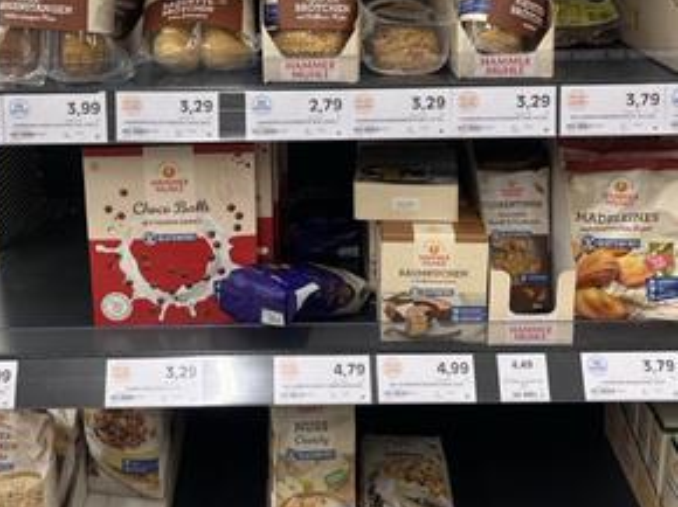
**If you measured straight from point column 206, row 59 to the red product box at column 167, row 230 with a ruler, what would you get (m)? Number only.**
0.17

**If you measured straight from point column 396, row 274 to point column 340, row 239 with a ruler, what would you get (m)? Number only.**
0.16

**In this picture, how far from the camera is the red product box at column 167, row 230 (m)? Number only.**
1.39

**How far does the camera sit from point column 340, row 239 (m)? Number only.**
1.52

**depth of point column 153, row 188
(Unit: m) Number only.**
1.38

